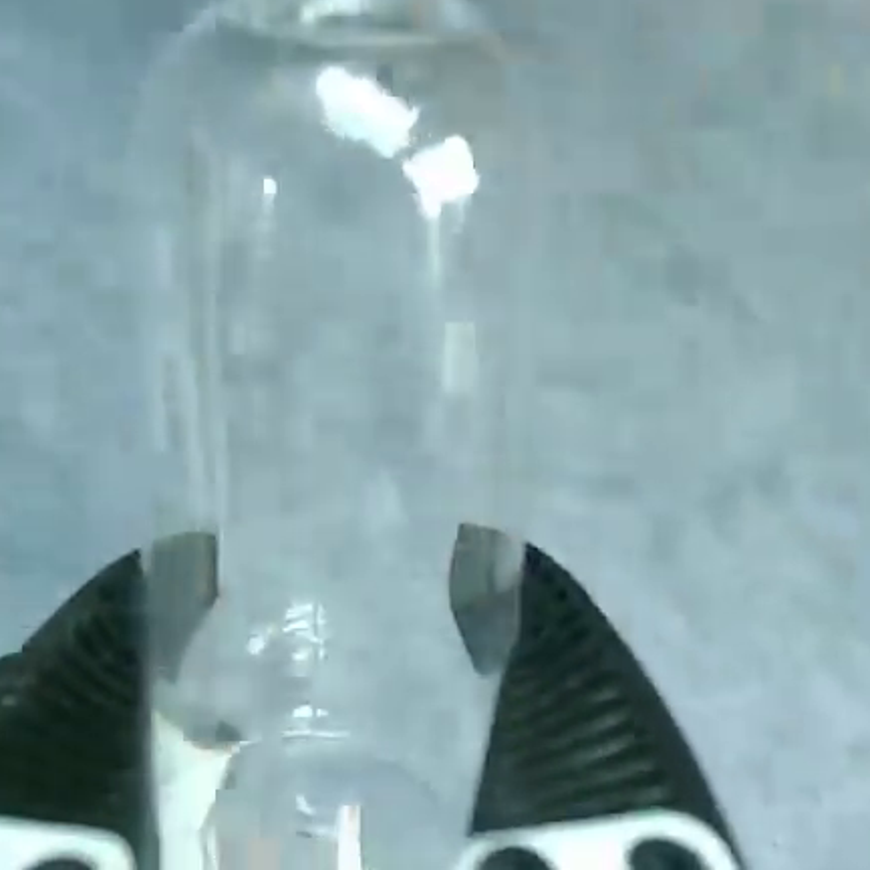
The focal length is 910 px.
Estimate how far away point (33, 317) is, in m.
0.215
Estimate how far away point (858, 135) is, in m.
0.202
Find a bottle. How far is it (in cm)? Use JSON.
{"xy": [333, 190], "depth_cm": 19.3}
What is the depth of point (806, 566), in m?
0.240
